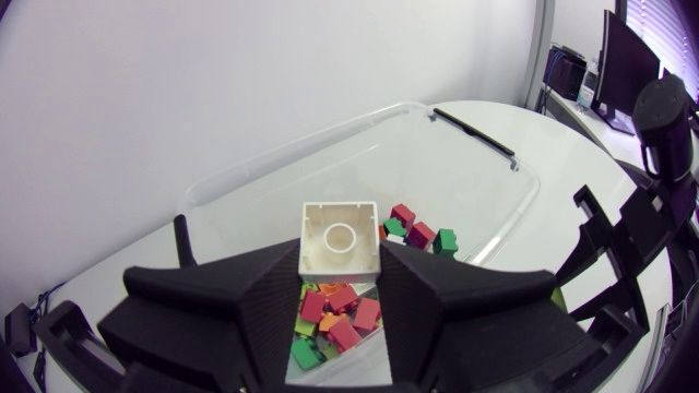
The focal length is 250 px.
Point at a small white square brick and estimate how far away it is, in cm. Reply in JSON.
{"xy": [340, 231], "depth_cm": 9.5}
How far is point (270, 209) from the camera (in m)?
0.244
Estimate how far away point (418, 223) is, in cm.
32.5
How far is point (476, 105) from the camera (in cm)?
67.6
